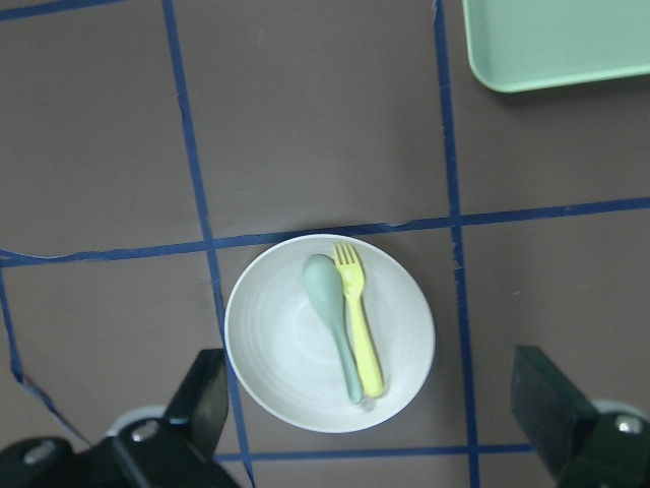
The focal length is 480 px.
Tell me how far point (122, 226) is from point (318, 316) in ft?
0.709

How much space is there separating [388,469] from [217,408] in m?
0.424

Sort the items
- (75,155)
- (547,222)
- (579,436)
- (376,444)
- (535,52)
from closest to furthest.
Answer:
1. (579,436)
2. (535,52)
3. (547,222)
4. (75,155)
5. (376,444)

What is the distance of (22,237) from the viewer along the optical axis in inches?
19.24

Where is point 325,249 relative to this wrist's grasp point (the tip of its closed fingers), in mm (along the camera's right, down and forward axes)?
(-19, -32, 296)

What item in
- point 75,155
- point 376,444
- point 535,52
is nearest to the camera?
point 535,52

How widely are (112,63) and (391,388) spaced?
16.15 inches

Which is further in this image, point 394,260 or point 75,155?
point 75,155

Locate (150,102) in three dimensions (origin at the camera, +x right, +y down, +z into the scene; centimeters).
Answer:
(-17.3, -13.2, 44.9)

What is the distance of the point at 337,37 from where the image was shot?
422 mm

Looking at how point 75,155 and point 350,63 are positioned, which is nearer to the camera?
point 350,63

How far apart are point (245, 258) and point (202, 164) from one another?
100mm

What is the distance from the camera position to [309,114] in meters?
0.437

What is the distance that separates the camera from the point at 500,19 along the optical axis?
40.4 centimetres

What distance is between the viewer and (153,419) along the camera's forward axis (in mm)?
104

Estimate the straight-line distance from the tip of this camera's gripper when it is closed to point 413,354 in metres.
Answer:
0.317

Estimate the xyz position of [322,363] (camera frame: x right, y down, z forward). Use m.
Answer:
(-0.011, 0.124, 0.486)

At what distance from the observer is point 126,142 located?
459mm

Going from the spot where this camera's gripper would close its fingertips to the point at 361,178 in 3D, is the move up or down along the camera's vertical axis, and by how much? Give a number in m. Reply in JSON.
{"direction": "up", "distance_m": 0.098}

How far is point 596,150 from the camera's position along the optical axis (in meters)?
0.418

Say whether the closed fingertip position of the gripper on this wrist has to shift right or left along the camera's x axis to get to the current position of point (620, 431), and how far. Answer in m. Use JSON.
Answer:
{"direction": "right", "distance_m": 0.047}

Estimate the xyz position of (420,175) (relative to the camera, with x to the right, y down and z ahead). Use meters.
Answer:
(0.081, -0.062, 0.438)

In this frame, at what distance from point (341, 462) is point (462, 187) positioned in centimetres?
31.2

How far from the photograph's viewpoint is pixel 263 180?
45.4 cm

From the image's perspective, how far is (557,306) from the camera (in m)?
0.448

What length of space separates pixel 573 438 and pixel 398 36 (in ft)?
1.255
